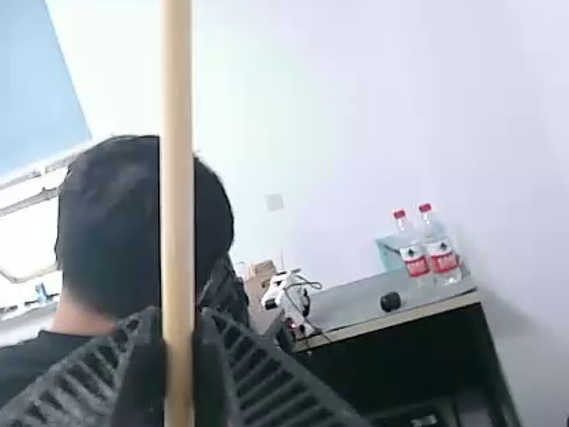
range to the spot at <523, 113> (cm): 107.4
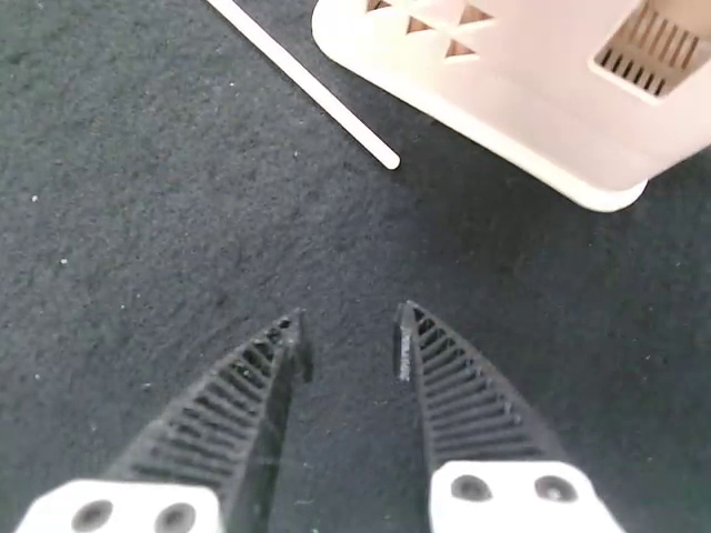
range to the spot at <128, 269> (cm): 16.8
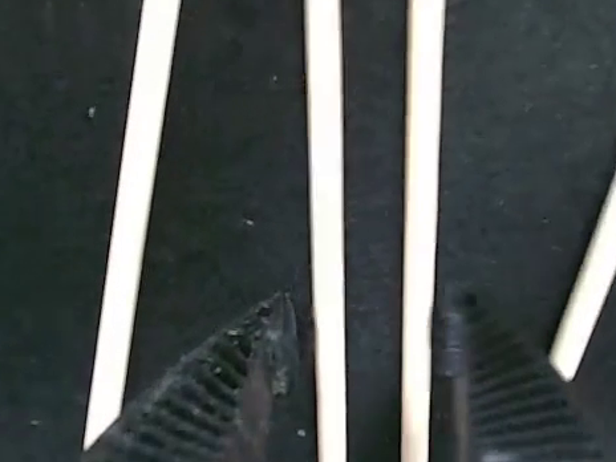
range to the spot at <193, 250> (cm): 11.5
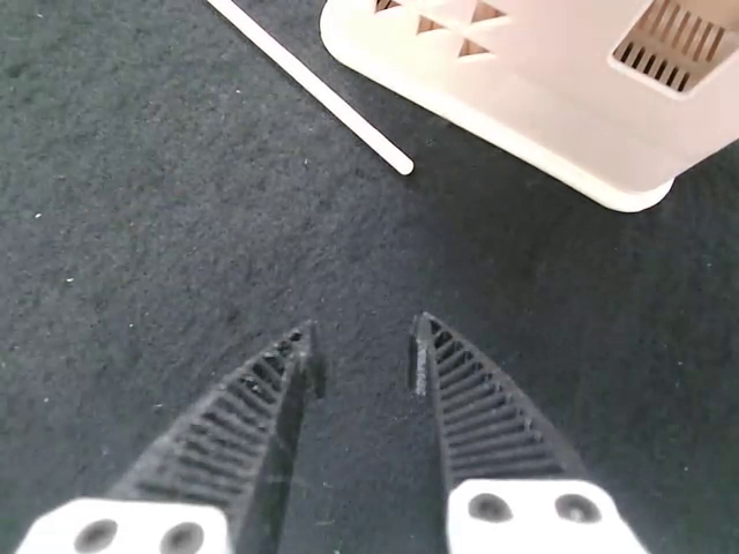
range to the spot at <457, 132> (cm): 19.0
